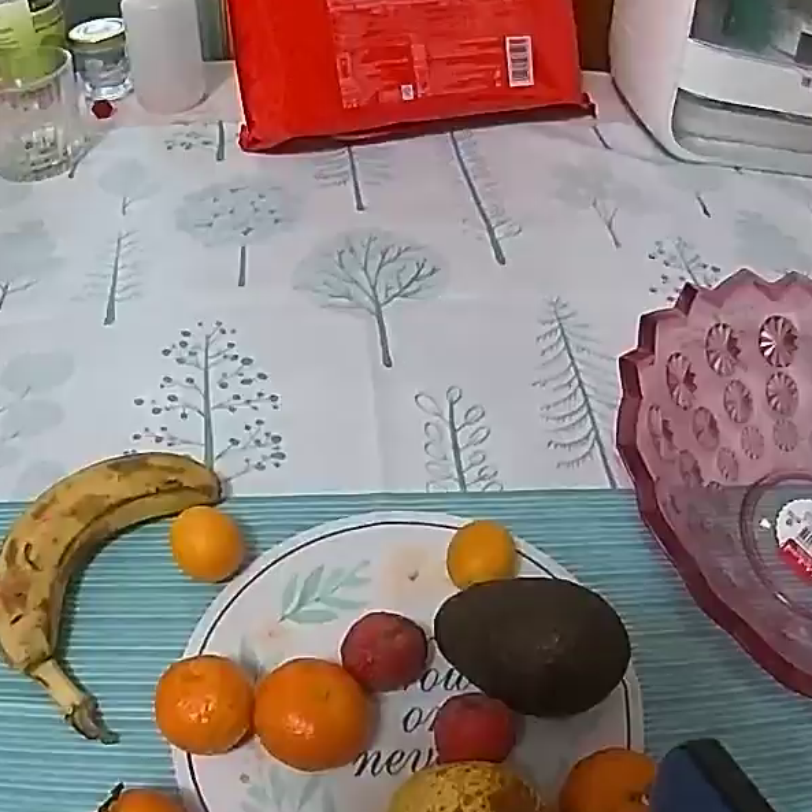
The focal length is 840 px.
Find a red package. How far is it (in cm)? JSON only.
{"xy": [404, 39], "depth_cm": 54.8}
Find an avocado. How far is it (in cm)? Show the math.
Position in the image: (534, 644)
Edges: (496, 699), (570, 581)
Size in the image = sqrt((570 - 496)^2 + (699 - 581)^2) = 139 px
True size ≈ 5.6 cm
Distance = focal length * true size / size in the image = 840 * 5.6 / 139 = 33.8 cm
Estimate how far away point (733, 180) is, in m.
0.585
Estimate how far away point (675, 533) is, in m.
0.314
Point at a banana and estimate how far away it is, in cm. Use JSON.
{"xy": [55, 559], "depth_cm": 37.2}
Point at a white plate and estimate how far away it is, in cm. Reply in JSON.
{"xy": [295, 579], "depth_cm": 38.9}
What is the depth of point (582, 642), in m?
0.310
